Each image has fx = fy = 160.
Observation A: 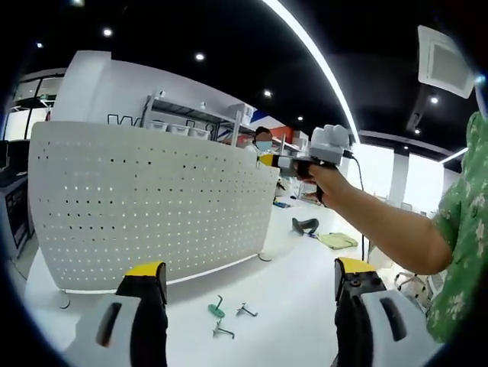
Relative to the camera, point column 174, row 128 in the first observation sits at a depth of 193.3 centimeters.
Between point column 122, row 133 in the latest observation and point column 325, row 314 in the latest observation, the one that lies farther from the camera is point column 325, row 314 in the latest observation.
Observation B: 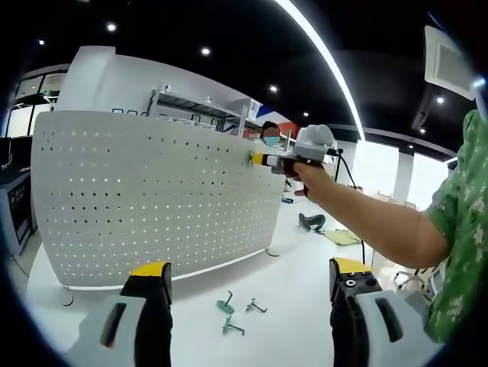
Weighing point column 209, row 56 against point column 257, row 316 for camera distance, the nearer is point column 257, row 316.
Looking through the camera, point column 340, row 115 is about 382.3 centimeters away.
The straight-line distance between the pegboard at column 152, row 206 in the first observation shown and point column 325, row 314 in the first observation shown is 49.2 centimeters.
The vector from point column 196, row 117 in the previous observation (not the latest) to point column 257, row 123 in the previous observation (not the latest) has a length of 179.3 centimeters.
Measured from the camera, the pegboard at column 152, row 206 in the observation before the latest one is 28.5 centimeters away.
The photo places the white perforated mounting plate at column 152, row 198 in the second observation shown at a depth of 27.1 centimeters.
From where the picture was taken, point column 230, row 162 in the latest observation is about 37.8 centimeters away.
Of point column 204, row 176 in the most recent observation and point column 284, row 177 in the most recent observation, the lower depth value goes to point column 204, row 176 in the most recent observation.
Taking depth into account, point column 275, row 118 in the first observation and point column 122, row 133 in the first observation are 469.3 centimeters apart.
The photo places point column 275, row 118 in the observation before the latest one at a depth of 435.9 centimeters.
